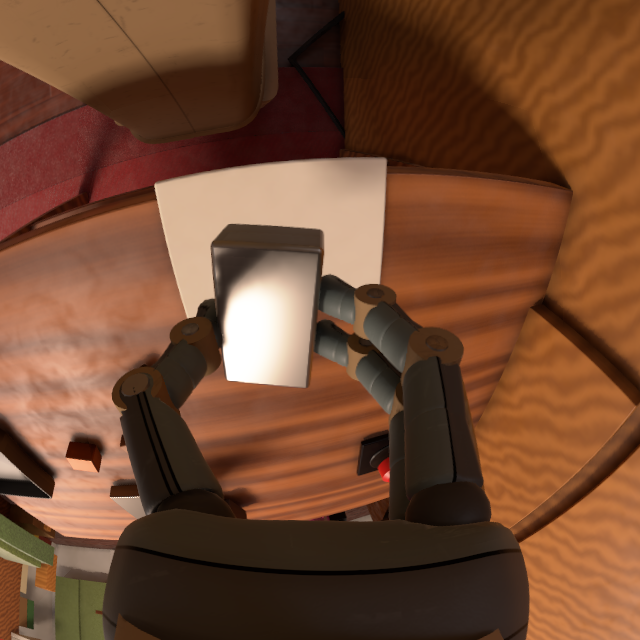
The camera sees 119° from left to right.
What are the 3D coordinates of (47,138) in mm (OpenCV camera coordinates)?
(-788, -525, 532)

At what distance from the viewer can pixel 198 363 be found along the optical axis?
0.092m

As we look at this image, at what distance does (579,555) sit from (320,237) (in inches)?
18.07

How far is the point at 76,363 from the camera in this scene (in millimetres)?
192

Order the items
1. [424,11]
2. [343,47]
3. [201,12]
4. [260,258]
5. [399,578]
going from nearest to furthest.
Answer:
[399,578]
[260,258]
[201,12]
[424,11]
[343,47]

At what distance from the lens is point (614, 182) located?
0.173 metres

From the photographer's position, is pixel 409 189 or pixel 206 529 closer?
pixel 206 529

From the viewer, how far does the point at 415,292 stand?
24.1cm

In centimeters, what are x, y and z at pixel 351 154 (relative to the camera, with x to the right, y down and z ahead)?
(8.4, -44.3, 74.4)

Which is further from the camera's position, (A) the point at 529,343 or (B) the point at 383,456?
(B) the point at 383,456

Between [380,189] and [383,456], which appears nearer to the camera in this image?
[380,189]

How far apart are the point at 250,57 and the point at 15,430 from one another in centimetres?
48.4

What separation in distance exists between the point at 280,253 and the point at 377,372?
0.156 feet

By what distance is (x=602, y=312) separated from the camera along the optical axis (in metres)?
0.221

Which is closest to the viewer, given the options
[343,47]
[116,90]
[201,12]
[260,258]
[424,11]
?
[260,258]

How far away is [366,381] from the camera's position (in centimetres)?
9.9

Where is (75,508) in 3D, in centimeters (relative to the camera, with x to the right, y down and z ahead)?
(-38.2, 29.5, 31.1)

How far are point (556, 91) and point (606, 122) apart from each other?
7.1 centimetres

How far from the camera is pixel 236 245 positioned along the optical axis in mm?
87

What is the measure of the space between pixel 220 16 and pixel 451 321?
0.325 m

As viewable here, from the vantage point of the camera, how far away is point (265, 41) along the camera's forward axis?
0.447 metres

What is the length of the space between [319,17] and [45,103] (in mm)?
840

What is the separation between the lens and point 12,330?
158 mm
